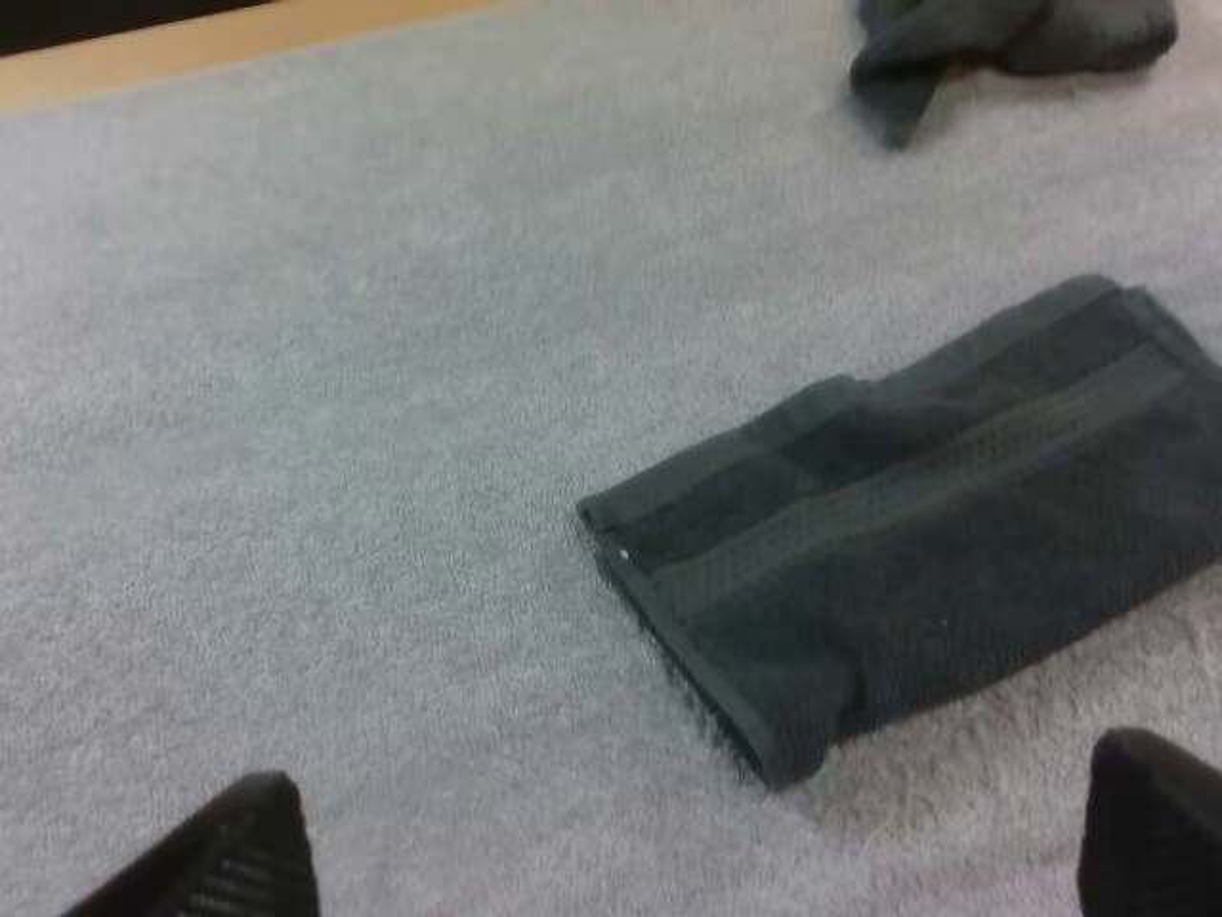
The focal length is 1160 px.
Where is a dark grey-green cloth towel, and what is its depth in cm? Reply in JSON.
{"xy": [863, 554], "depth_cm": 45.2}
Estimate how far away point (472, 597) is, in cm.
45.8
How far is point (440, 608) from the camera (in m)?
0.454
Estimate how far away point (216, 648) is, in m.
0.442
